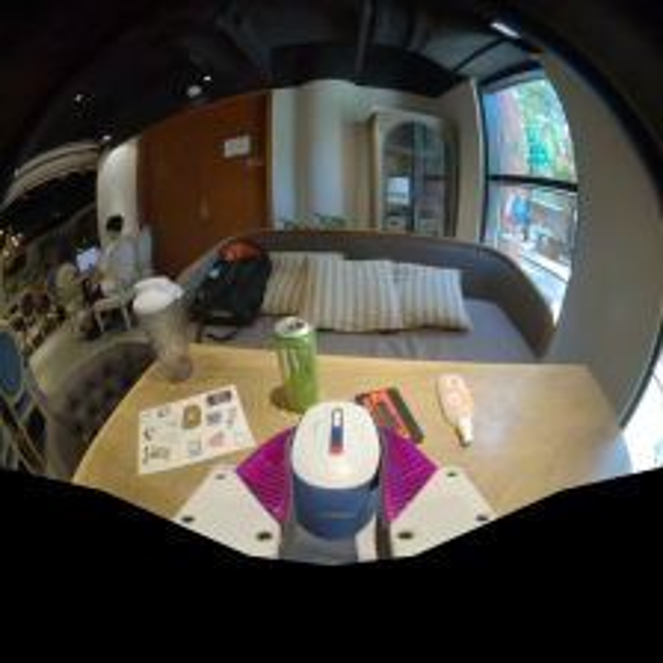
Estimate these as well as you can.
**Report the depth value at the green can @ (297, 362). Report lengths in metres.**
About 0.368 m

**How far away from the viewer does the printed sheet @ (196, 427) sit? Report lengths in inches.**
About 15.0 in

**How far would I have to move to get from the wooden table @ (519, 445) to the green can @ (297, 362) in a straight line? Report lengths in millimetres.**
About 402 mm

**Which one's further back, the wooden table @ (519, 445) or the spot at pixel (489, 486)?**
The wooden table @ (519, 445)

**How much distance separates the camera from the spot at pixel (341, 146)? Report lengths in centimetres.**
About 221.0 cm

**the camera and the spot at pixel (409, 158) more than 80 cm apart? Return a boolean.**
True

